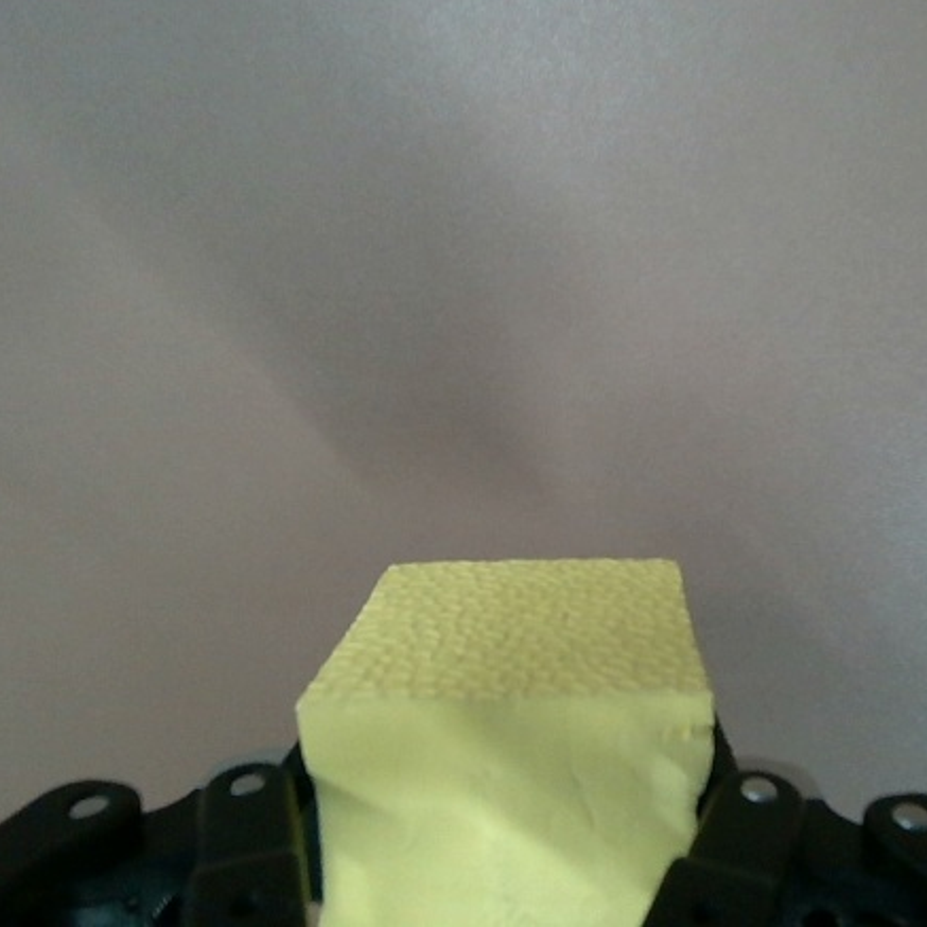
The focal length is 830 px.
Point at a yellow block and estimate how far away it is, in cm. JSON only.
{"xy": [508, 715], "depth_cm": 11.4}
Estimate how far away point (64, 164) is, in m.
0.29
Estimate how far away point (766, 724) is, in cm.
29.9
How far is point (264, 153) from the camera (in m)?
0.28
